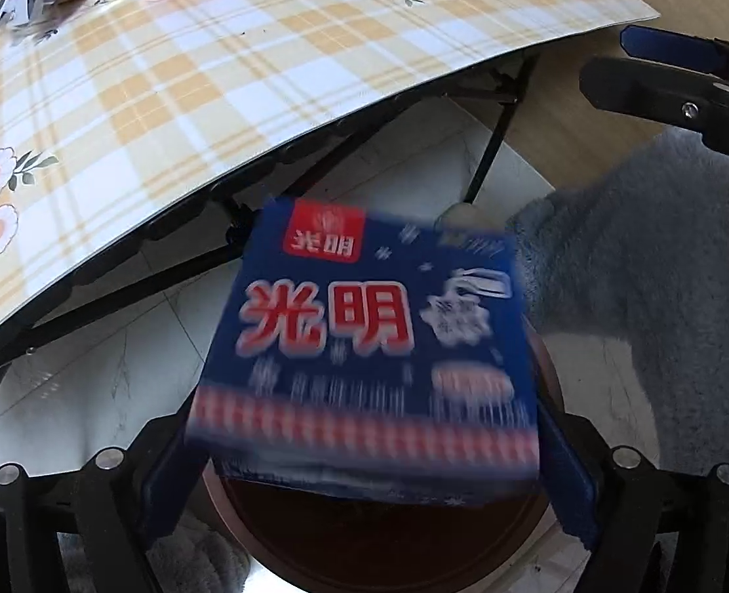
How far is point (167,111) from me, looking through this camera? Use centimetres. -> about 14.4 centimetres
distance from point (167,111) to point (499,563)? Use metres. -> about 0.321 metres
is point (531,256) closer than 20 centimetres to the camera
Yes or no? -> no
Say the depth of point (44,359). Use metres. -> about 0.534 metres
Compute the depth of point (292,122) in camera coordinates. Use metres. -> about 0.147 metres
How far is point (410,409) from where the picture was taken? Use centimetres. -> about 8.9 centimetres
